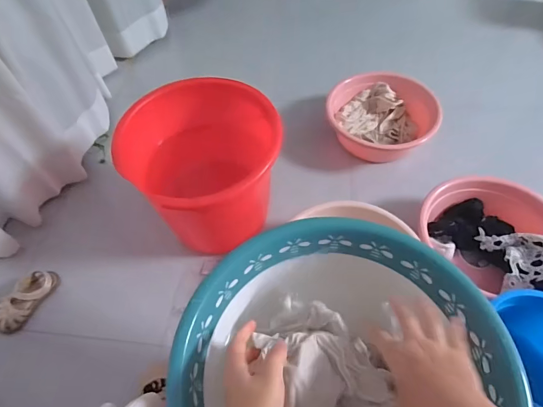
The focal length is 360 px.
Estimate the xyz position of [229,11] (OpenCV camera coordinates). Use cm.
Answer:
(-20.7, -94.4, 177.7)

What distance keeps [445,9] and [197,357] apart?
1.85m

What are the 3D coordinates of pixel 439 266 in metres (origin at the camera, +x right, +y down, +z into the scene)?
(0.208, 0.078, 0.455)

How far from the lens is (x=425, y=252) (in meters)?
0.46

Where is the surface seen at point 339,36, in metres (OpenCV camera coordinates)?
(0.346, -0.847, 1.849)

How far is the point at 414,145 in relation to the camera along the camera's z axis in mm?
1020

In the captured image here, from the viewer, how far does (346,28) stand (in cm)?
182.5

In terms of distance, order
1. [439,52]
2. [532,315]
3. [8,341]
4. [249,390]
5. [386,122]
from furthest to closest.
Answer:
[439,52] > [386,122] > [8,341] > [532,315] > [249,390]

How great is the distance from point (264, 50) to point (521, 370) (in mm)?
1791

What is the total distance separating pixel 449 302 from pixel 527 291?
345mm

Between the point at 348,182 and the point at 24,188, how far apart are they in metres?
0.82

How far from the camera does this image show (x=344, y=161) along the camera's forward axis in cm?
105.1

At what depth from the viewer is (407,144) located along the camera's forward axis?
1.02m

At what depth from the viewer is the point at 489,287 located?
840 millimetres

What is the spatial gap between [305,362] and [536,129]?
5.220 feet

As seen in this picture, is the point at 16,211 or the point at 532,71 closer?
the point at 16,211

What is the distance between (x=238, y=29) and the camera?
5.965 ft

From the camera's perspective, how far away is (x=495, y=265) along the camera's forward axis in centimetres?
81.9

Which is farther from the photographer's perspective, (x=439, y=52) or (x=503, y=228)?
(x=439, y=52)

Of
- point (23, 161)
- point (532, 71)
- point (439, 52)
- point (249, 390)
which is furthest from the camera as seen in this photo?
point (439, 52)

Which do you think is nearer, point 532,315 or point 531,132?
point 532,315

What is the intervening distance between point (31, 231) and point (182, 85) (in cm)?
55.7

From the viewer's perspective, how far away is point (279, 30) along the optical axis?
1.83 meters
